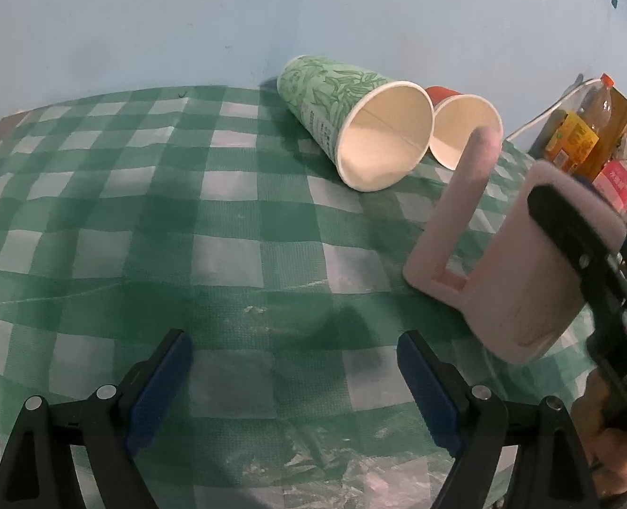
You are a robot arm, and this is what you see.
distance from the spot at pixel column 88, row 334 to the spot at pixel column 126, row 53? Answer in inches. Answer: 11.0 inches
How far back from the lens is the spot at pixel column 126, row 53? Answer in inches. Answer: 7.7 inches
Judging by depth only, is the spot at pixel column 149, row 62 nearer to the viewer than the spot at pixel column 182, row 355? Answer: No
